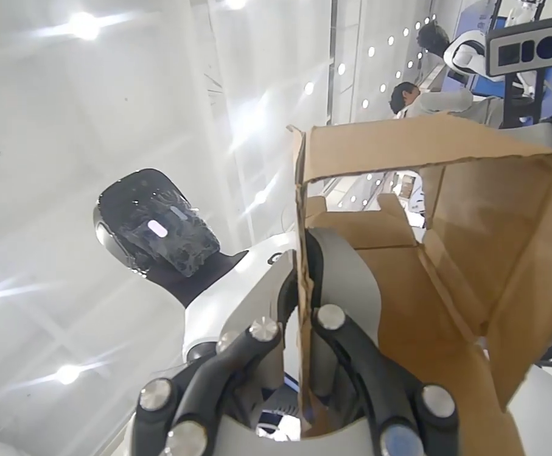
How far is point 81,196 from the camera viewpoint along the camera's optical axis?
3.298m

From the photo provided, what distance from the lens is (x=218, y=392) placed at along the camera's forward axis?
69mm

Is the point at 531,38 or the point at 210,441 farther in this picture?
the point at 531,38

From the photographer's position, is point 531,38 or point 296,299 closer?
point 296,299

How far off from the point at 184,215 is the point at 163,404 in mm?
495

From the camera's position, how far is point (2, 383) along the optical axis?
3.065 m

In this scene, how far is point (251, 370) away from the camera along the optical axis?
77 millimetres

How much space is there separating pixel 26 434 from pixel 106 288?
1.931m

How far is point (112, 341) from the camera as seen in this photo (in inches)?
148.60

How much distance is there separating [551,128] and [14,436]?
4991mm

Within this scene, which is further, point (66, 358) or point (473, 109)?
point (66, 358)

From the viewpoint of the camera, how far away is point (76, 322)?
11.379ft

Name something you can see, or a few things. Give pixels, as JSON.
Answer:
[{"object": "carton", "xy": [456, 282]}]

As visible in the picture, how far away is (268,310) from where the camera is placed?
9.4 centimetres

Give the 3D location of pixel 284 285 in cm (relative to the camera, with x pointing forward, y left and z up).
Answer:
(10.3, -0.4, -2.0)

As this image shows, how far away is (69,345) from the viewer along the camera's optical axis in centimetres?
345.0

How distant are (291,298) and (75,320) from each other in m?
4.285

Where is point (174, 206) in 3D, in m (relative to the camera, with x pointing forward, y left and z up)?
(0.541, 0.179, 0.040)
